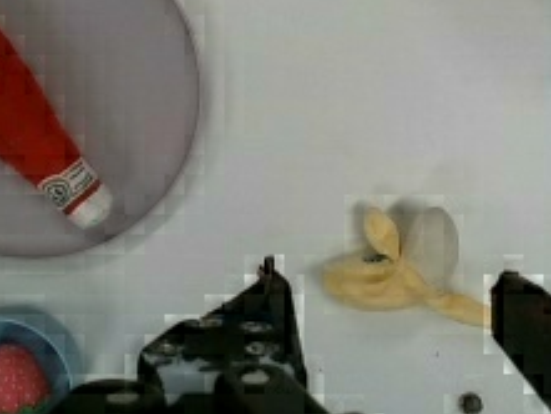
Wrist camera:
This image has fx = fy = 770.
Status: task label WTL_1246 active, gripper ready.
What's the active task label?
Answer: The active task label is WTL_1246.
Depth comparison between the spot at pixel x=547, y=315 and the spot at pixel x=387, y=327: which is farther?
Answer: spot at pixel x=387, y=327
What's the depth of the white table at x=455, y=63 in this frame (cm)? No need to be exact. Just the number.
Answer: 57
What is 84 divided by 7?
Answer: 84 divided by 7 is 12.
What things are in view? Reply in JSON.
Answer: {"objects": ["red tube with white cap", "round greyish plate", "blue bowl", "red speckled item", "yellowish object with greyish rounded part", "black gripper fingers", "white surface"]}
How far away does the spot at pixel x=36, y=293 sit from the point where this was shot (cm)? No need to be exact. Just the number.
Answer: 57
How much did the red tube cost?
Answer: I can't tell the red tube's price from the photo.
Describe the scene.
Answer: A white surface holds a round greyish plate with a red tube on it at the upper left, and a blue bowl with a red item inside at the lower left. A yellowish, floppy-looking object with a greyish rounded part lies right of center. Black gripper fingers reach in from the bottom and right edges.
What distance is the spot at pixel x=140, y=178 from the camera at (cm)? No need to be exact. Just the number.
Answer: 56
